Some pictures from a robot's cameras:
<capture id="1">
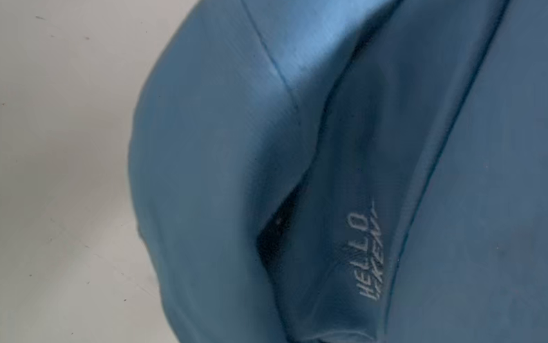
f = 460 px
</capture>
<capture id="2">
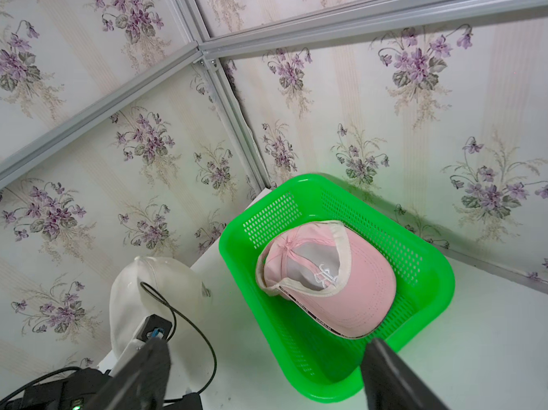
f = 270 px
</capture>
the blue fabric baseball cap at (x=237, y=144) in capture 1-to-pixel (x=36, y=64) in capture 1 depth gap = 0.333 meters
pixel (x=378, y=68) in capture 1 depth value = 0.117 meters
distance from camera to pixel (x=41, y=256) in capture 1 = 0.364 meters
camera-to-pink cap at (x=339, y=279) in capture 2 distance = 0.513 meters
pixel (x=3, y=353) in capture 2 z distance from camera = 0.508 meters
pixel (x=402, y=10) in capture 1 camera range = 0.111 meters
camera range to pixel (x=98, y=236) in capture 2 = 0.575 meters
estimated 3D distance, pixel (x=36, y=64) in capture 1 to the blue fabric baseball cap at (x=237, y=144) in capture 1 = 0.382 meters
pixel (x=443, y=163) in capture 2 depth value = 0.441 meters
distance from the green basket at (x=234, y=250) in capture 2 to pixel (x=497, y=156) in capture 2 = 0.457 meters
